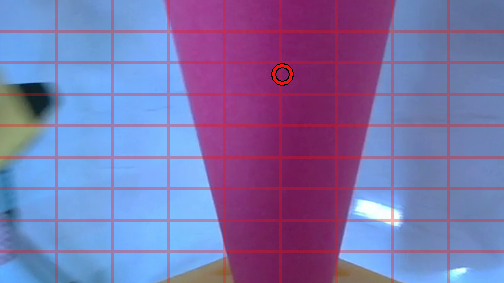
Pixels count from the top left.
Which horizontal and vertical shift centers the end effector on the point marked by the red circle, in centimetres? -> left by 0; up by 6
